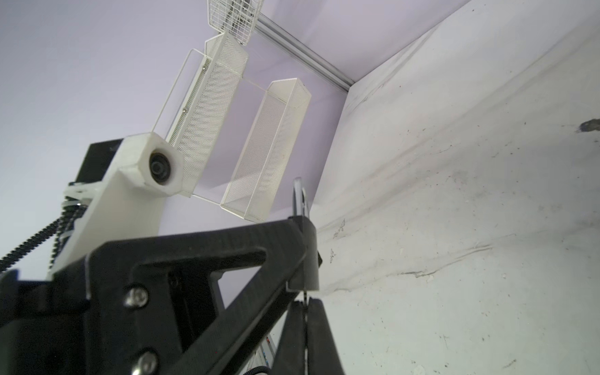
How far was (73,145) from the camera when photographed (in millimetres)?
495

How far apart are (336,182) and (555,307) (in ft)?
1.40

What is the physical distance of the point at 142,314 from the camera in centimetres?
8.3

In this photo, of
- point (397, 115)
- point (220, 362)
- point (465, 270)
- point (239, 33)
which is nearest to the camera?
point (220, 362)

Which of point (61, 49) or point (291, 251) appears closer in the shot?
point (291, 251)

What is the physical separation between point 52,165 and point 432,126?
73.5 cm

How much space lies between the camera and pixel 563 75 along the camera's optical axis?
22.8cm

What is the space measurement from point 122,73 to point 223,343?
65.5 cm

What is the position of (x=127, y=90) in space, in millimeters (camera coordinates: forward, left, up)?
(528, 395, 209)

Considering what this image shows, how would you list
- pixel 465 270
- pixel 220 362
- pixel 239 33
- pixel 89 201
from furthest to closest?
pixel 239 33, pixel 465 270, pixel 89 201, pixel 220 362

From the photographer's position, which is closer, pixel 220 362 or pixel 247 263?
pixel 220 362

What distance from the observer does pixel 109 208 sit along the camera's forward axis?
0.404 ft

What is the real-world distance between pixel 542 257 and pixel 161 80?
71.5cm

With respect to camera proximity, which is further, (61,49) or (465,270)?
(61,49)

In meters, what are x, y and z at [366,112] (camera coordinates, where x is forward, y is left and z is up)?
(0.568, -0.166, 0.177)

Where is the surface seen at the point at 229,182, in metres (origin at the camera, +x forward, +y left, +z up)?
(0.609, 0.186, 0.012)

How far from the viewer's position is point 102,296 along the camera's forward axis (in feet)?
0.27

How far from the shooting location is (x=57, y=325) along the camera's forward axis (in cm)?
7.7

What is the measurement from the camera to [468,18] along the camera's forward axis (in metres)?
0.37

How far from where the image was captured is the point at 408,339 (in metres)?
0.28

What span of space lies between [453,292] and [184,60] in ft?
2.25

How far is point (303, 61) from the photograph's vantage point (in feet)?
2.30

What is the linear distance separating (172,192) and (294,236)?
98 millimetres
